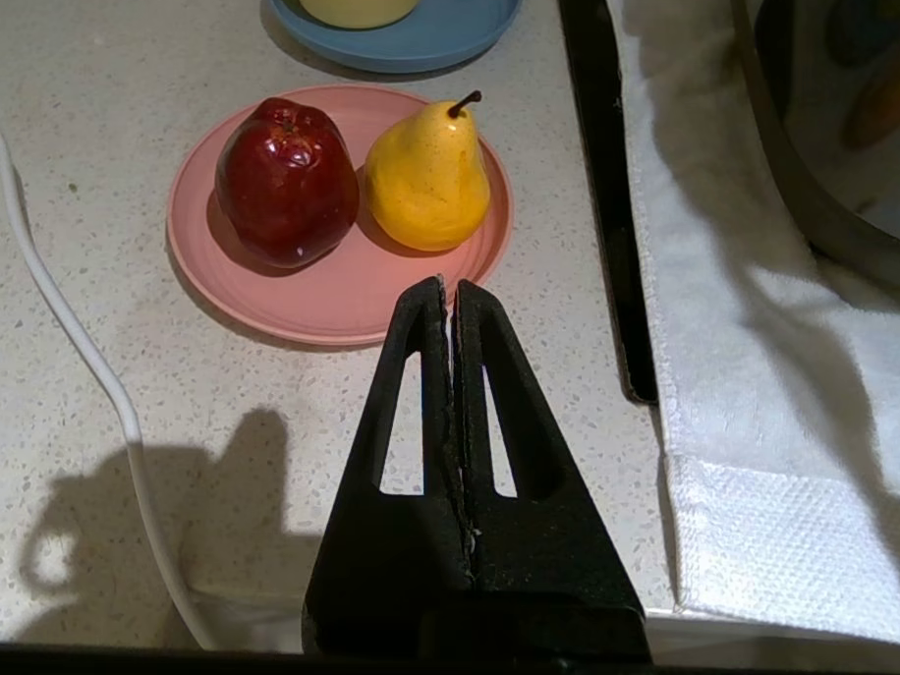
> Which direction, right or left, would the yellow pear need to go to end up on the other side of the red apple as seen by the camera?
left
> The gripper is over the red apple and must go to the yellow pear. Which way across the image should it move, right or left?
right
